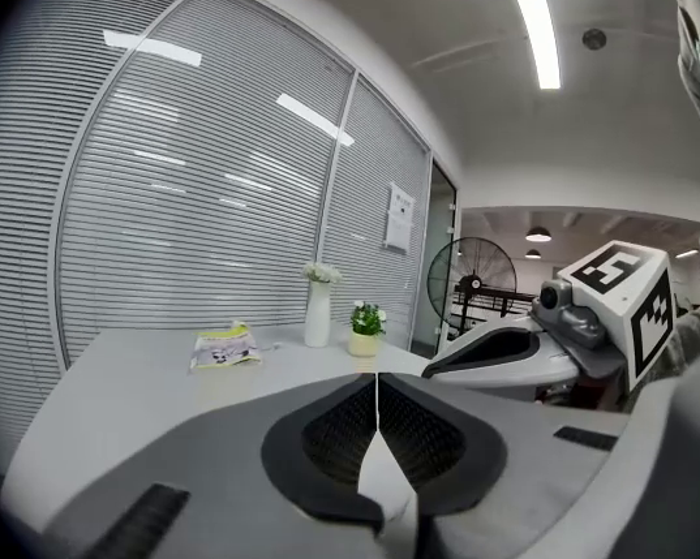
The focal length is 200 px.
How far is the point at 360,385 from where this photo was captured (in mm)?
96

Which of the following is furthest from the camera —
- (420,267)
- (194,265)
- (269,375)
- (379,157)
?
(420,267)

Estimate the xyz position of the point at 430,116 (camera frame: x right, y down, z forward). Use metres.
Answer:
(0.856, -1.849, 1.683)

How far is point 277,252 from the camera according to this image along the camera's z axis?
90.4 centimetres

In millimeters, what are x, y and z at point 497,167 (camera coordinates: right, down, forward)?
(2048, -1608, 2063)

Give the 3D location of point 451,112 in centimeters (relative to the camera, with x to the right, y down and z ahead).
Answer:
(136.6, -238.3, 200.5)

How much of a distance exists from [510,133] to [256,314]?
3693 mm

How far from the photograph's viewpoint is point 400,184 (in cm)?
148.2

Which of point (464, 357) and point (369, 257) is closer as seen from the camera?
point (464, 357)

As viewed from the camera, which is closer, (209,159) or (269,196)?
(209,159)

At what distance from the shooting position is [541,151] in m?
1.587

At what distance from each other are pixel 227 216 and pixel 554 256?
17.348ft

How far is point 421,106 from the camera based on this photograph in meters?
1.549

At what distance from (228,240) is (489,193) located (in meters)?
3.007

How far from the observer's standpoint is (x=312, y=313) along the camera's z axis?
0.713 metres

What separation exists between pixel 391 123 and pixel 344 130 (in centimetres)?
58.1

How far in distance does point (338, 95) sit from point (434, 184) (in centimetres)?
171.0

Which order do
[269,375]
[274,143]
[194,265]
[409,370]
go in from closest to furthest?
[269,375], [409,370], [194,265], [274,143]

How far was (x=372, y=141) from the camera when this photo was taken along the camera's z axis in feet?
3.941

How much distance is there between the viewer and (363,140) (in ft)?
3.766

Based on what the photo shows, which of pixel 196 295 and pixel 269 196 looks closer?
pixel 196 295

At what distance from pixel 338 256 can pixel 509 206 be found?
2.491 meters

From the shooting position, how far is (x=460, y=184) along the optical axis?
2391 millimetres
